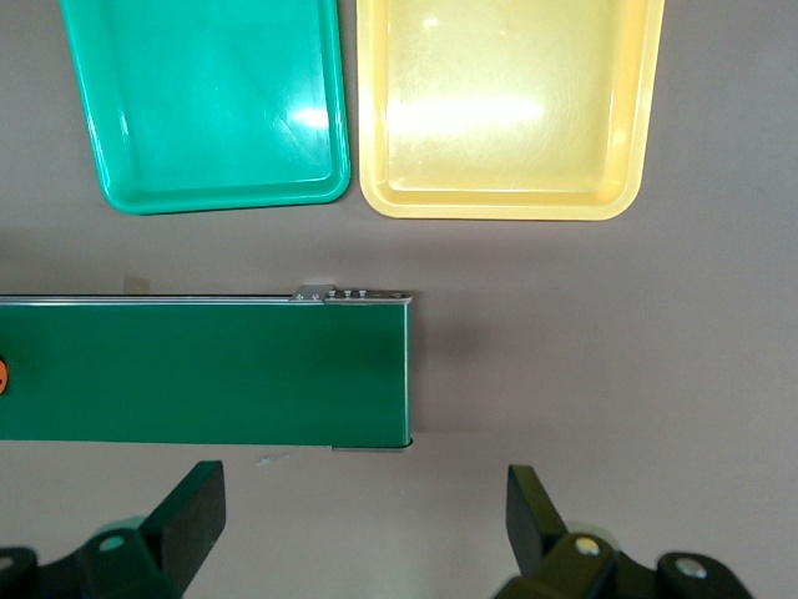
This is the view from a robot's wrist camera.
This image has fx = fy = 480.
Operator: The yellow tray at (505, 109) on the left side of the tool? (yes/no)
Robot: no
Operator: Give the depth of the yellow tray relative to the camera. Roughly is fine.
Robot: about 46cm
Operator: Should the gripper go up or down in the onboard camera view so it's aimed squarely at the yellow tray?
Robot: up
